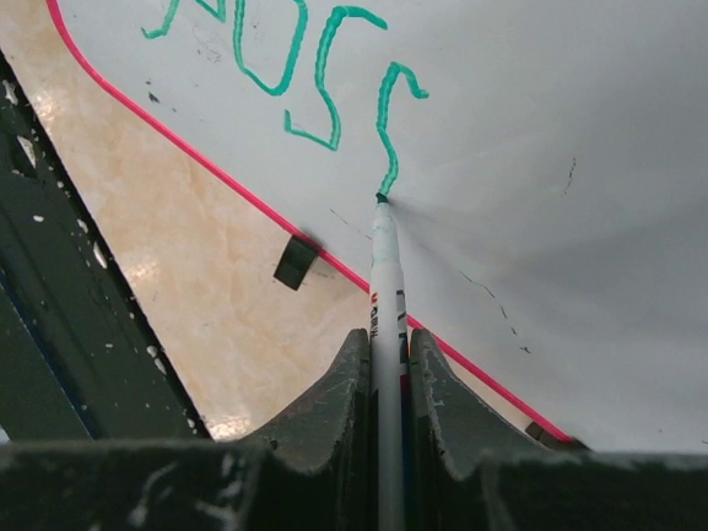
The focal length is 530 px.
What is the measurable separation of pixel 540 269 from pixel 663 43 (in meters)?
0.077

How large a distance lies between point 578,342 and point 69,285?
10.64 inches

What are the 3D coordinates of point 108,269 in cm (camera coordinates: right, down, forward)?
(-13.2, 0.2, 30.2)

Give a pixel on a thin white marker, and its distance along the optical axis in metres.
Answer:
(384, 277), 0.151 metres

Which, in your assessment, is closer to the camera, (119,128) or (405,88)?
(405,88)

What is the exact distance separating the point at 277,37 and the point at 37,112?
0.195m

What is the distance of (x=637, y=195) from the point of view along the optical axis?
0.120 m

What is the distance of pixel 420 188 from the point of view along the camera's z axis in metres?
0.167

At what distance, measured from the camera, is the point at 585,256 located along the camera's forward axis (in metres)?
0.144

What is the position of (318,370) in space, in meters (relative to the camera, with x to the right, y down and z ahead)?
(-0.018, 0.055, 0.282)

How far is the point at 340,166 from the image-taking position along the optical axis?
18.5cm

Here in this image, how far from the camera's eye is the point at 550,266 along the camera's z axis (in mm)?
155

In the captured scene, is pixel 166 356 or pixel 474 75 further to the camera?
pixel 166 356

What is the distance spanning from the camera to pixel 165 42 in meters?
0.199

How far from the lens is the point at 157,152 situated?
28.1cm

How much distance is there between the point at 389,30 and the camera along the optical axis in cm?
13.4

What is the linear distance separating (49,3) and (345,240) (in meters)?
0.154

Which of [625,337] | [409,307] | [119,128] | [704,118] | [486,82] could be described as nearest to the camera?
[704,118]
